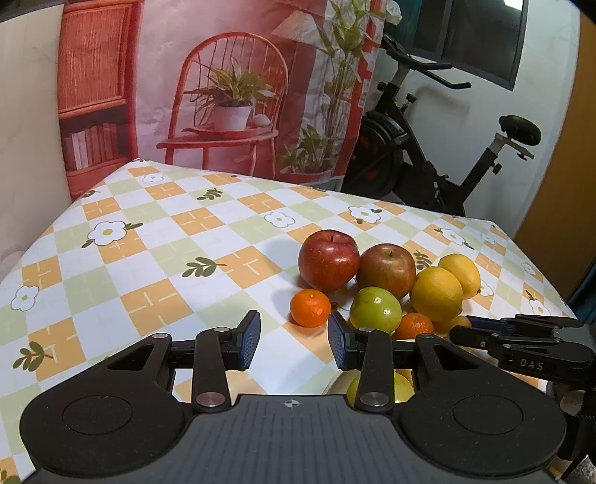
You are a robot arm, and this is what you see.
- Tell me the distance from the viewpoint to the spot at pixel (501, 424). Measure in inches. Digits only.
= 1.6
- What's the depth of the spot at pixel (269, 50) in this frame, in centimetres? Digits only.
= 73.6
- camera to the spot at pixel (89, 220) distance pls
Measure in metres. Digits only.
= 0.313
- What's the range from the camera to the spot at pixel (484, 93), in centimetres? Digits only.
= 100.8
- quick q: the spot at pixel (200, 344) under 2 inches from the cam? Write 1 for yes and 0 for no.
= 0
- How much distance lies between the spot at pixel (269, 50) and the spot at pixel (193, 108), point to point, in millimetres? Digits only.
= 322
